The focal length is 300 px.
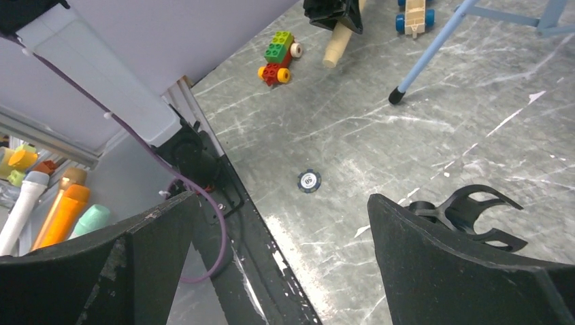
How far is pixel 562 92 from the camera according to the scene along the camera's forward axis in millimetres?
384

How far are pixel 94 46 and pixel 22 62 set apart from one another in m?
0.36

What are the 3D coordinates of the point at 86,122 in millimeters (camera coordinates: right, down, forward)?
(-462, -91, 680)

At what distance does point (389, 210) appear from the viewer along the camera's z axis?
117 millimetres

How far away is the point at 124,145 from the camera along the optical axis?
70.3 centimetres

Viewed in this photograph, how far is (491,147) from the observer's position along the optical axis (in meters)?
0.39

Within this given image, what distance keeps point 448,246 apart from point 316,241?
1.199ft

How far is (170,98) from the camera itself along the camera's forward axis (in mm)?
708

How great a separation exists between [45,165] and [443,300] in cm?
96.3

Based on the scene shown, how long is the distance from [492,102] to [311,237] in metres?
0.33

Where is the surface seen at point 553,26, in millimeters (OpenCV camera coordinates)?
(348, -177, 376)

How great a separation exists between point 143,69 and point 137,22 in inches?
4.15

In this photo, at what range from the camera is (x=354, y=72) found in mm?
531

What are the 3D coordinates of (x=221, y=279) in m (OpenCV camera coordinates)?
(-0.103, 0.183, 0.461)

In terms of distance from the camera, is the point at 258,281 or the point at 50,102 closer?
the point at 258,281

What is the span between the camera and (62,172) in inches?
29.76

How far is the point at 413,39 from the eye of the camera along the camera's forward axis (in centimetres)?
51.3

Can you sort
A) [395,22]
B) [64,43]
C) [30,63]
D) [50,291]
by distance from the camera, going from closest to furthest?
[50,291] < [64,43] < [395,22] < [30,63]

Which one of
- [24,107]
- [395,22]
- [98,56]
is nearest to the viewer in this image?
[98,56]

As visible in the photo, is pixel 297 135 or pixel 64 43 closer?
pixel 64 43

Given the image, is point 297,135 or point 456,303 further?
point 297,135

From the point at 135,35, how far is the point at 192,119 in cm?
20.0

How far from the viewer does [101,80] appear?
33.8cm
